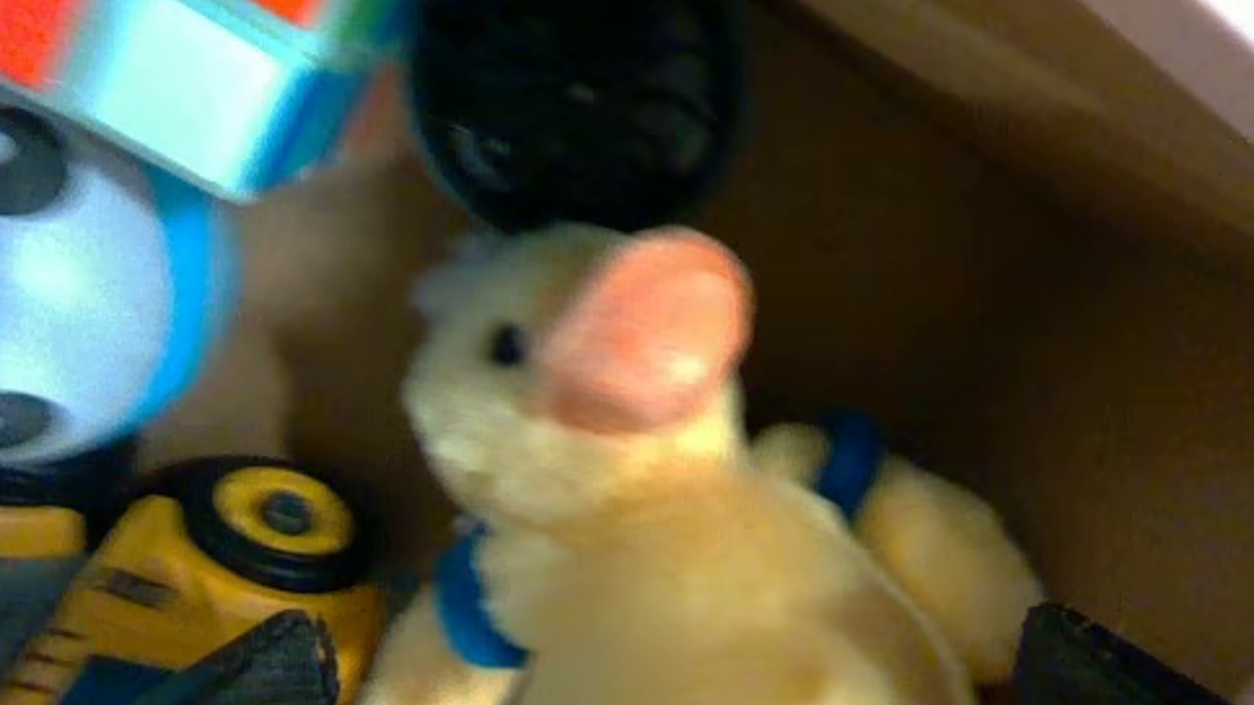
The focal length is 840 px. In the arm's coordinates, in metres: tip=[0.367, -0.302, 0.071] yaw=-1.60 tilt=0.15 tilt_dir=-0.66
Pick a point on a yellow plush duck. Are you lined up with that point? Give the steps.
Yellow plush duck: at (661, 594)
Spot straight below the gripper: (656, 538)
Offset right in the image: about 0.000 m
Offset up in the image: about -0.006 m
Image right, in the arm's axes = (cos(yaw), sin(yaw)) = (cos(-1.60), sin(-1.60)) = (-0.029, -1.000)
Image up, in the arm's axes = (-sin(yaw), cos(yaw)) = (1.000, -0.029)
Move = offset right * image right + offset up * image up = 0.000 * (-0.029, -1.000) + (-0.006) * (1.000, -0.029) = (-0.006, 0.000) m
Goal = tip + move = (0.367, -0.302) + (-0.006, 0.000) = (0.361, -0.302) m
Length of the move = sqrt((-0.006)^2 + 0.000^2) = 0.006 m
Lined up (within 0.02 m)? 0.006 < 0.02, so yes
